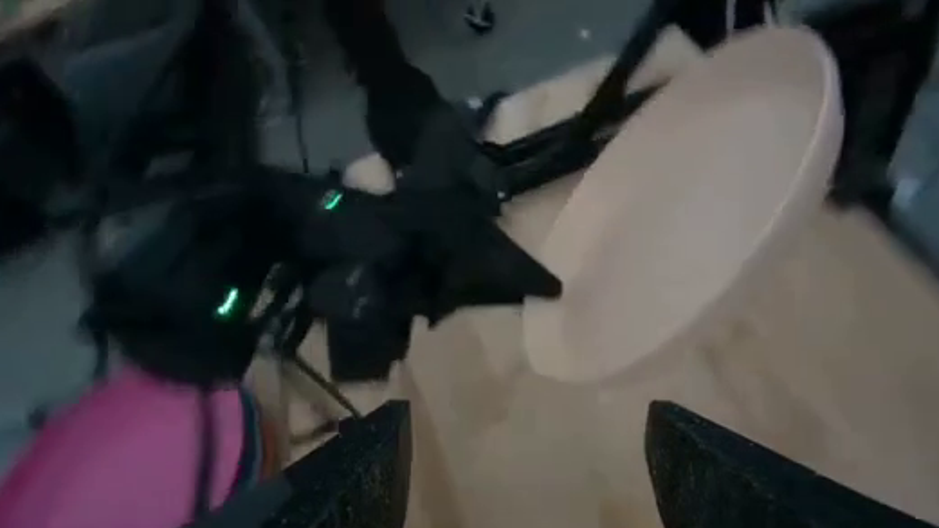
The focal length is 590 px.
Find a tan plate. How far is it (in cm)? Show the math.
Location: (698, 199)
Endpoints: (524, 347), (836, 63)
Size in the image = sqrt((836 - 524)^2 + (347 - 63)^2) = 422 px
True size: about 19.7 cm
Distance = focal length * true size / size in the image = 590 * 19.7 / 422 = 27.5 cm
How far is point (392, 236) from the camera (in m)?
0.305
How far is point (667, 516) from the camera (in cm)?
9.7
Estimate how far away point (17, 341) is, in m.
2.103
